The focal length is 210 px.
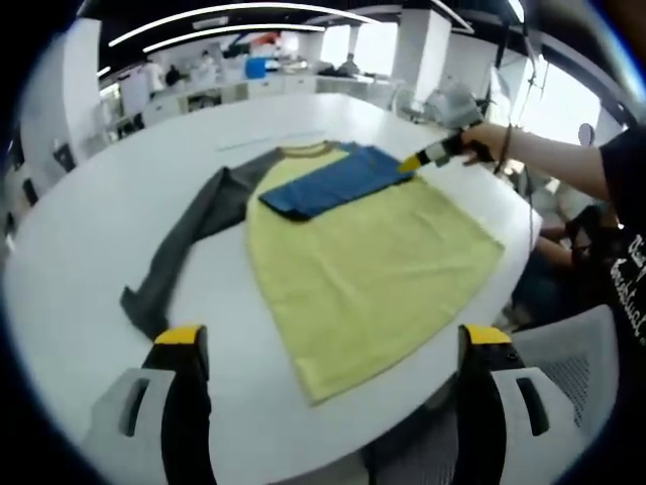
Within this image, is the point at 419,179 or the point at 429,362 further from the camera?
the point at 419,179

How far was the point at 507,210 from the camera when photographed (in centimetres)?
39.1

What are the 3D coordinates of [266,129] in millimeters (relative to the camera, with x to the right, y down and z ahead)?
(-178, -298, 522)

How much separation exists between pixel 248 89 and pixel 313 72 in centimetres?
98.3

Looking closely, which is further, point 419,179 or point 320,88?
point 320,88

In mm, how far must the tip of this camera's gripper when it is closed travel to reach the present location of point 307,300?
86

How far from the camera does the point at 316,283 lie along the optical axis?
0.724ft

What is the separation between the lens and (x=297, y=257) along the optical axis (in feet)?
0.789

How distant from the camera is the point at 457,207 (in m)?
0.355

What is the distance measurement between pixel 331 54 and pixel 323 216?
6408mm

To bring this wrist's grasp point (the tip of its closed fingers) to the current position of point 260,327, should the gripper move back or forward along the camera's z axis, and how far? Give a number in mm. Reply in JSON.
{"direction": "forward", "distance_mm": 56}

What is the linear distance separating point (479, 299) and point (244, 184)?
38.8 cm

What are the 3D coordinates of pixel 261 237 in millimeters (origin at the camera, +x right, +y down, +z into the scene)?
(-85, 0, 254)

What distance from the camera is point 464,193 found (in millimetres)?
403

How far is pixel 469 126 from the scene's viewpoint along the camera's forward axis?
261mm

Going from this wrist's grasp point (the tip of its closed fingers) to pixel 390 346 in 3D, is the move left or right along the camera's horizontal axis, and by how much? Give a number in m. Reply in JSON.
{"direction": "right", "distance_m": 0.058}

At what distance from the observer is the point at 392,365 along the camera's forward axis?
0.550ft

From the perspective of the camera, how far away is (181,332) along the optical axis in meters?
0.082

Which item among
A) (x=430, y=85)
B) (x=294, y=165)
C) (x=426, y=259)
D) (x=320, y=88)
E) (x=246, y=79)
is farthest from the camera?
(x=430, y=85)

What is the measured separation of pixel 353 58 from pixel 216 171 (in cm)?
609.6

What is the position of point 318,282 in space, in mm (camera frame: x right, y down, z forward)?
(-14, 47, 222)

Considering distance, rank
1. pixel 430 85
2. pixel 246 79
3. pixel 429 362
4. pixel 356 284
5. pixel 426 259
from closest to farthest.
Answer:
pixel 429 362, pixel 356 284, pixel 426 259, pixel 246 79, pixel 430 85

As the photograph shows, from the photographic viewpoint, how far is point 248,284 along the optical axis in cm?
21.1

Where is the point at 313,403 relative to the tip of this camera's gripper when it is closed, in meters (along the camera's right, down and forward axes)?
(-0.012, 0.086, 0.014)

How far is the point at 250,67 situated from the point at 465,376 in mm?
2643

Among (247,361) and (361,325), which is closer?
(247,361)

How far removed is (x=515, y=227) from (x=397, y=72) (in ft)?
15.987
